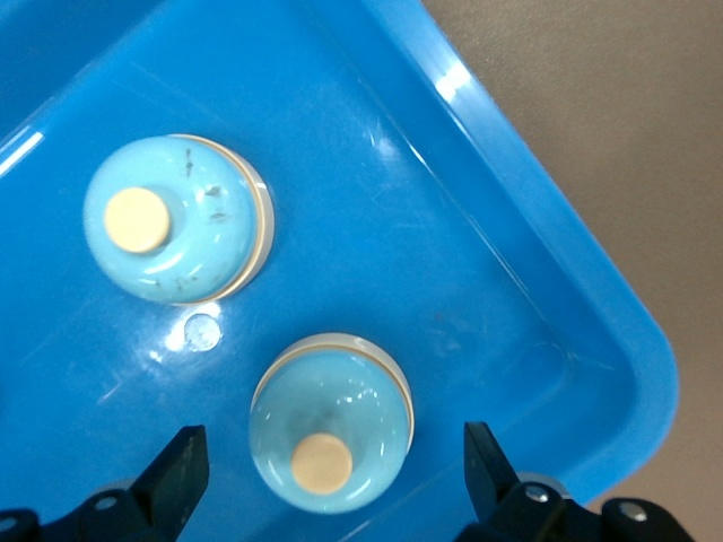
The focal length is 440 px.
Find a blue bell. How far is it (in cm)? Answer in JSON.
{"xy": [329, 425], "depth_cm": 14.3}
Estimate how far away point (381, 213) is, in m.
0.17
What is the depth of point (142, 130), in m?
0.17
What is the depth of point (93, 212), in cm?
14.1
